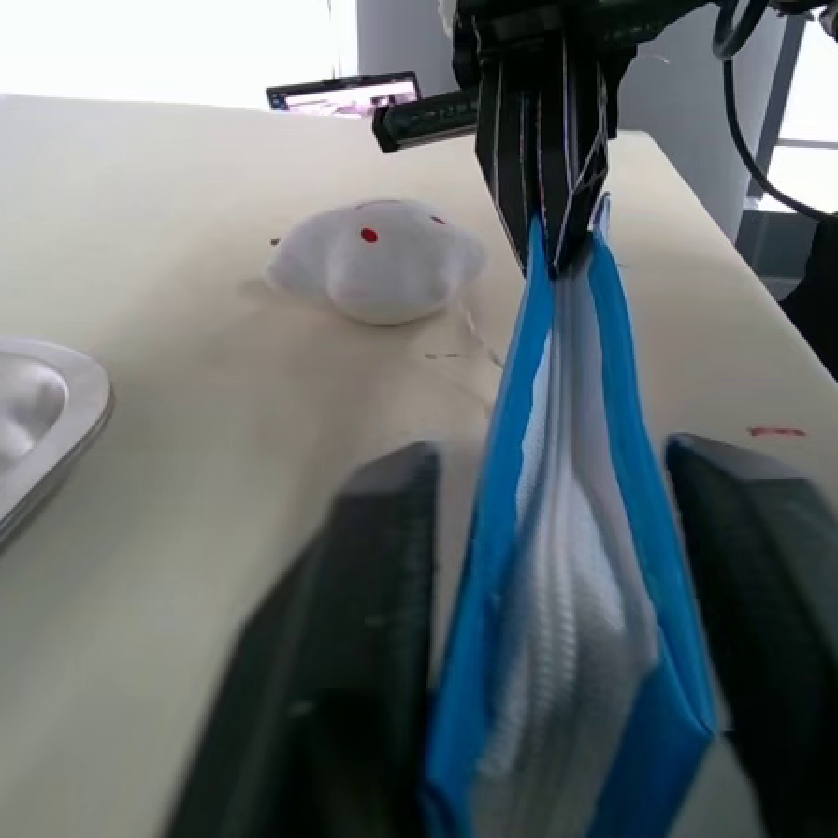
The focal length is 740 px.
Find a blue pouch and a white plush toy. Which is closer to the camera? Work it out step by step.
Blue pouch: at (569, 595), depth ≈ 7.9 cm
White plush toy: at (376, 260), depth ≈ 29.6 cm
Depths: 7.9 < 29.6
Answer: blue pouch
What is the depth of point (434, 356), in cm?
29.1
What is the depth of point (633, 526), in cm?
8.4
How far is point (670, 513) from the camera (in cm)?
8.5
